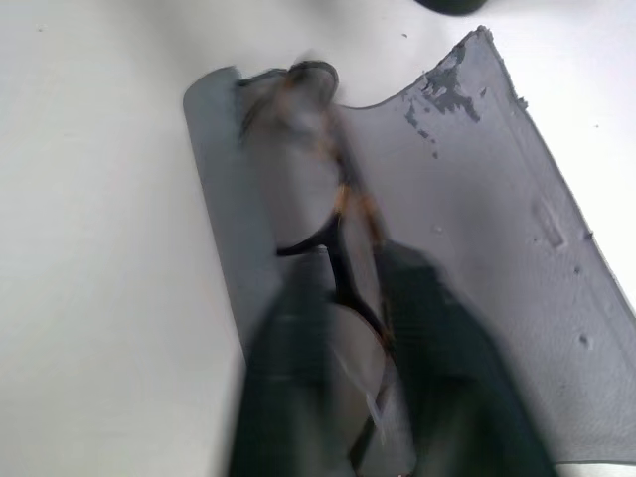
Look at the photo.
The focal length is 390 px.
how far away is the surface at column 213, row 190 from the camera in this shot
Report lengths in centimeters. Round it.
13cm.
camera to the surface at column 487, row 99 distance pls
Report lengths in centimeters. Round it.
17cm.
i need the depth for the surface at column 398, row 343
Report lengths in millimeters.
71mm.
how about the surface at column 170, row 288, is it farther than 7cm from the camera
Yes.
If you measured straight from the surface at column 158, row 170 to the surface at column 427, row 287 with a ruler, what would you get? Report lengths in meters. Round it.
0.11m.
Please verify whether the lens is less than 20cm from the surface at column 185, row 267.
Yes.
